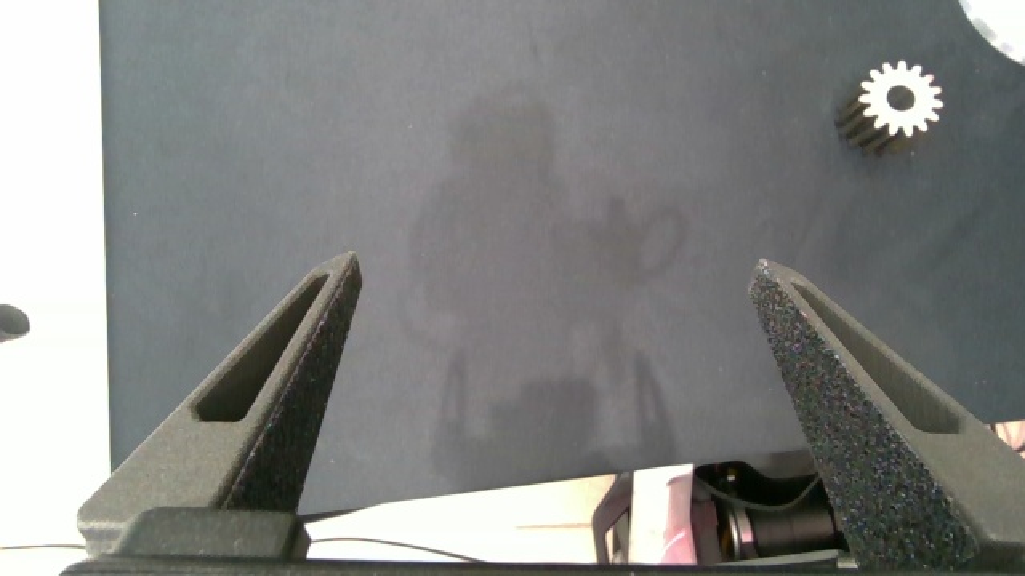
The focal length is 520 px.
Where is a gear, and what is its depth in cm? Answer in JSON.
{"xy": [894, 104], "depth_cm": 28.3}
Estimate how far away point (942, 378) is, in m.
0.279
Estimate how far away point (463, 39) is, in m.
0.322
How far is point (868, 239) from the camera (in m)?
0.290
